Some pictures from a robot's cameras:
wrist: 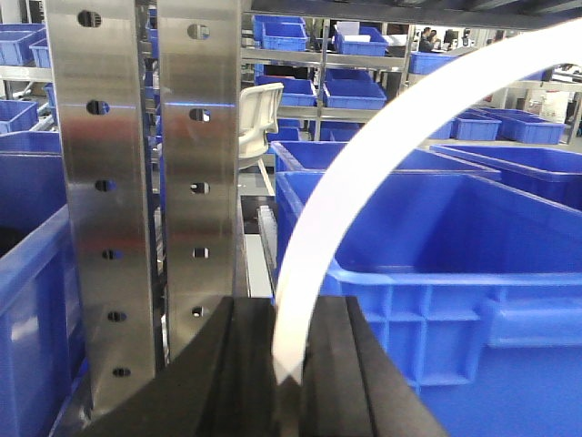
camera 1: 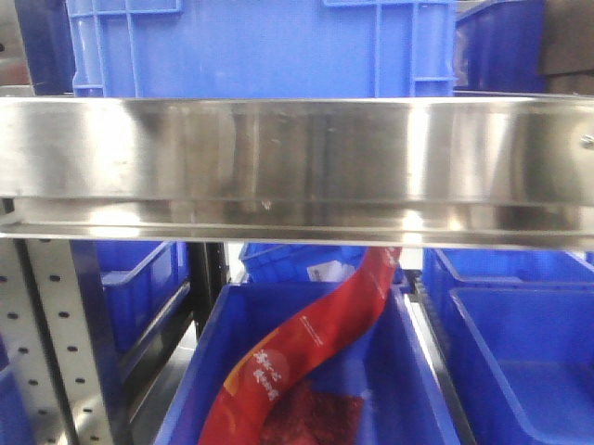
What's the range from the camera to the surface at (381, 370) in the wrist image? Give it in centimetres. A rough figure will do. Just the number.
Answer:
8
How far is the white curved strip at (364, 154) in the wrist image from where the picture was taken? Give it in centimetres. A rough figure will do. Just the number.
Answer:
10
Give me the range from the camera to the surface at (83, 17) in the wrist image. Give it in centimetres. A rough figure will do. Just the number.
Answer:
25
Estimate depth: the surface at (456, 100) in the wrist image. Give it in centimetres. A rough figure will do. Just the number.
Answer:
10
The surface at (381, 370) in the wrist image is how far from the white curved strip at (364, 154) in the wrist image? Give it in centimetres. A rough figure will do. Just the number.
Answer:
4
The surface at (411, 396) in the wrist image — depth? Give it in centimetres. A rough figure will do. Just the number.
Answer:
8
